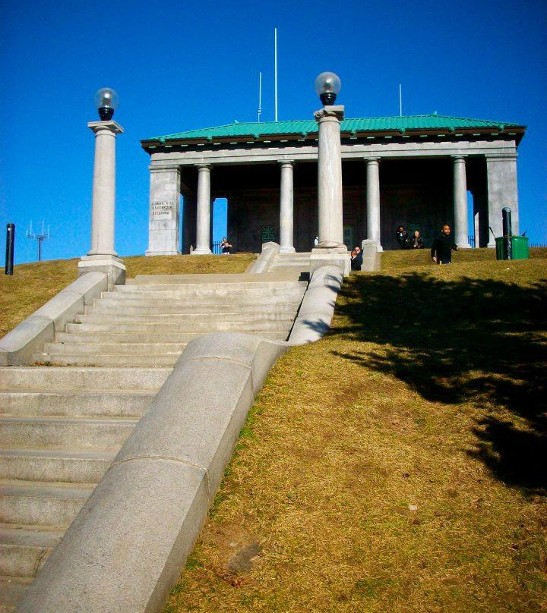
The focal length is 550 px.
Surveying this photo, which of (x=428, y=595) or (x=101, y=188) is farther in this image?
(x=101, y=188)

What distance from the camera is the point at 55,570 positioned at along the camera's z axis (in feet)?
10.1

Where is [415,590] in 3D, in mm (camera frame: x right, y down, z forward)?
(850, 1698, 3273)

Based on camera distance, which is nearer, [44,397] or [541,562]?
[541,562]

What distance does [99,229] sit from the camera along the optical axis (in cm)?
1213

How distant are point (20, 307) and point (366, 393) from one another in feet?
27.8

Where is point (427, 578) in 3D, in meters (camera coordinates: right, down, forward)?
(0.94, 1.67, 3.37)

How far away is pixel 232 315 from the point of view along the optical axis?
959 cm

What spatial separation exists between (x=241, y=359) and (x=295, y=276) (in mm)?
8937

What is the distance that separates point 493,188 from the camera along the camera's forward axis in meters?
30.4

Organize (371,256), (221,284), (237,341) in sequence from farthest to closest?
(371,256) > (221,284) > (237,341)

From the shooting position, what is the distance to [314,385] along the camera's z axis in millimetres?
5820

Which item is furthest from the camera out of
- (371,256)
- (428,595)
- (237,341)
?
(371,256)

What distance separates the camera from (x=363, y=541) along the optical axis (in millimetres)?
3668

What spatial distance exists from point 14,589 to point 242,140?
29790 millimetres

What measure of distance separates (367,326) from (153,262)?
42.5ft

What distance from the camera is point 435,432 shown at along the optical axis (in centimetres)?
500

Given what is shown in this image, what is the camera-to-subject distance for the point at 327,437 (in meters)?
4.84

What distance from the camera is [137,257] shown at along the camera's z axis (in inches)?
881

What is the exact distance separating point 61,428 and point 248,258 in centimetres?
1593

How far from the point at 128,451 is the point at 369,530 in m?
1.81

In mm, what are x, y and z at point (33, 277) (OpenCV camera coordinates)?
(-6690, -814, 15258)

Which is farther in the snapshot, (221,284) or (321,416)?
(221,284)
